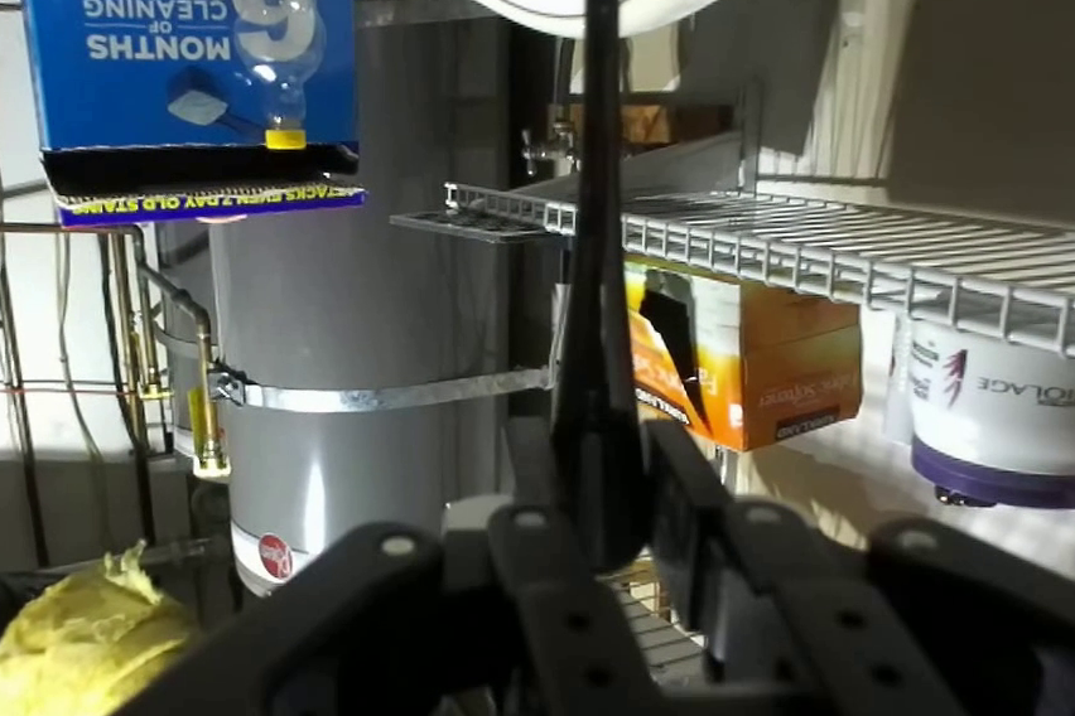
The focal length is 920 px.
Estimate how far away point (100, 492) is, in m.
2.452
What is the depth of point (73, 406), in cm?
239.0
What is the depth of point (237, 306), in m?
1.445
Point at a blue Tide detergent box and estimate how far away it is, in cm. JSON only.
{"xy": [189, 24], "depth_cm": 84.9}
